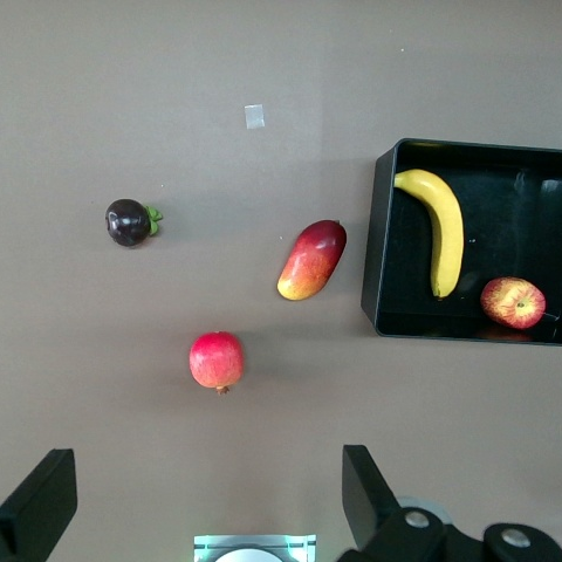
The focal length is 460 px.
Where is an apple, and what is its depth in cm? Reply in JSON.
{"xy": [513, 301], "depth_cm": 60.0}
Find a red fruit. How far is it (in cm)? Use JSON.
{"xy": [217, 357], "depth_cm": 60.5}
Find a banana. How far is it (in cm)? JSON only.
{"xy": [419, 184], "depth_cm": 59.4}
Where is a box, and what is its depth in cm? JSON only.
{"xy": [534, 204], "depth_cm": 64.0}
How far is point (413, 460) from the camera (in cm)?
70.5
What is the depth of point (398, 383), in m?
0.68
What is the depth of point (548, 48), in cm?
60.5
